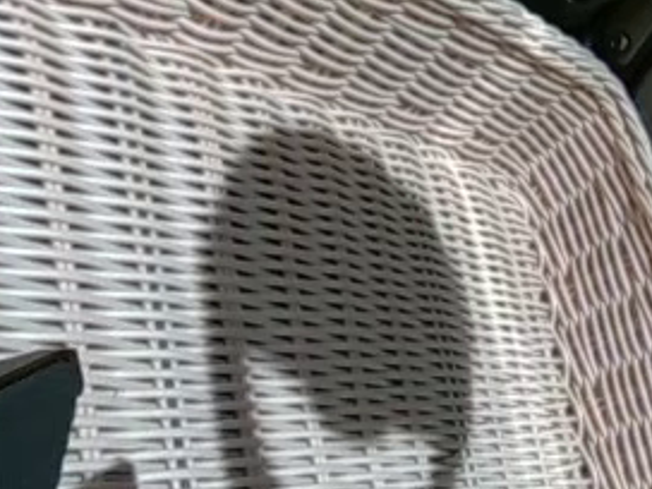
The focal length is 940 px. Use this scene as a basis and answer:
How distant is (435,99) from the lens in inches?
14.38

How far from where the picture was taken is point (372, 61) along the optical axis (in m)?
0.333

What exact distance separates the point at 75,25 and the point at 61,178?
0.157 ft

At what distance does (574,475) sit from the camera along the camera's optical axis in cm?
38.3

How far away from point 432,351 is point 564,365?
9.0 centimetres

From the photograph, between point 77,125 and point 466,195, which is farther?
point 466,195

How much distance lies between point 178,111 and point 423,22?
0.310 feet

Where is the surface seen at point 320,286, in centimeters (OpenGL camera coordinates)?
(-0.1, -1.4, -30.5)

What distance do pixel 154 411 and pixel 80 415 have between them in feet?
0.071

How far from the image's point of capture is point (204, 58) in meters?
0.301

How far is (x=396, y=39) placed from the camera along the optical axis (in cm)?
32.8

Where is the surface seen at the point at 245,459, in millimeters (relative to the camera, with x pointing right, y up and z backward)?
(-22, -60, -260)

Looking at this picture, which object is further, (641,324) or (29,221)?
(641,324)

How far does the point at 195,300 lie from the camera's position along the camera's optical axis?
0.266 metres

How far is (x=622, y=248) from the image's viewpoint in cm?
40.0

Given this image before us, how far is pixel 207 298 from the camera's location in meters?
0.269

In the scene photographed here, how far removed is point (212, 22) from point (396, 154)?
9.9 cm

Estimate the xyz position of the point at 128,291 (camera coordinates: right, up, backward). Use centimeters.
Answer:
(-5.2, -1.3, -25.1)

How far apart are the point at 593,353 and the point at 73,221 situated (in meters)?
0.242

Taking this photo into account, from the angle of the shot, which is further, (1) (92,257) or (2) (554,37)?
(2) (554,37)

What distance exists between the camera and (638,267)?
39.5 cm
